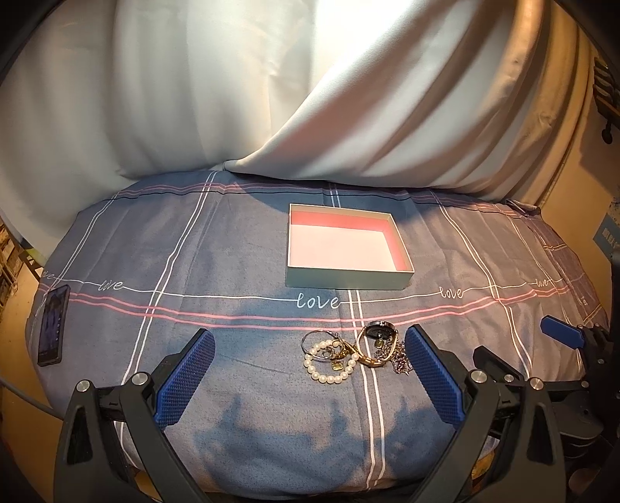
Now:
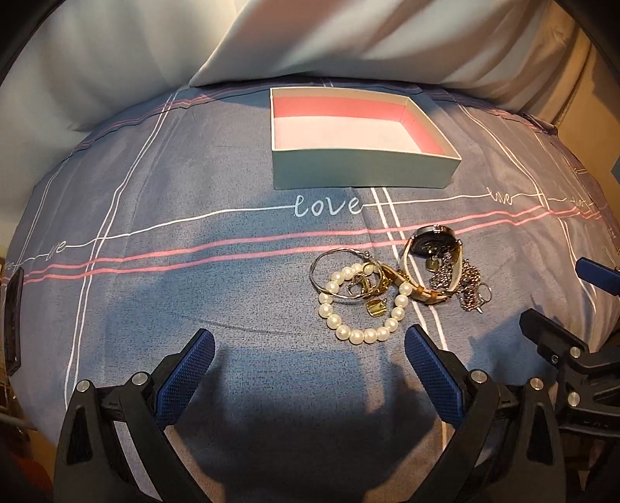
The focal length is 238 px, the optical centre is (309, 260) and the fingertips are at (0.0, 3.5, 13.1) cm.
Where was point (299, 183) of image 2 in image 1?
[302, 285]
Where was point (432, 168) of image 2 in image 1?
[392, 278]
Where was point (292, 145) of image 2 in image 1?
[301, 263]
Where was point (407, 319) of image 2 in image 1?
[355, 373]
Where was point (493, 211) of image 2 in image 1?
[438, 306]
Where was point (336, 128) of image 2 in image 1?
[334, 237]
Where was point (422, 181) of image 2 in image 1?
[385, 286]
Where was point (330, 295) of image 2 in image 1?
[311, 355]
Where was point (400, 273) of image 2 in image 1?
[354, 347]
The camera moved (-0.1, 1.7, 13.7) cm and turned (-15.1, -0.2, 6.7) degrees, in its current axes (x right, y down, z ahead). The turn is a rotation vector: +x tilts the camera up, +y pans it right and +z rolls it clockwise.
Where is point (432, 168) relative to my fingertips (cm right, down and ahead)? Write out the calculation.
Same point in image 1: (392, 278)
Lens distortion: too large to triangulate
Estimated depth ≈ 21.1 cm
Right of the camera ≈ 12.8 cm
Down from the camera ≈ -9.6 cm
Offset = (right, down, depth) − fingertips = (12.8, -9.6, 21.1) − (0.0, 3.5, 13.1) = (12.8, -13.1, 8.0) cm
Between the fingers? no
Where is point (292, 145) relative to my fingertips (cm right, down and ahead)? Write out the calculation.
Same point in image 1: (301, 263)
Lens distortion: too large to triangulate
Estimated depth ≈ 25.6 cm
Right of the camera ≈ -2.0 cm
Down from the camera ≈ -13.5 cm
Offset = (right, down, depth) − fingertips = (-2.0, -13.5, 25.6) − (0.0, 3.5, 13.1) = (-2.0, -17.0, 12.5) cm
Between the fingers? no
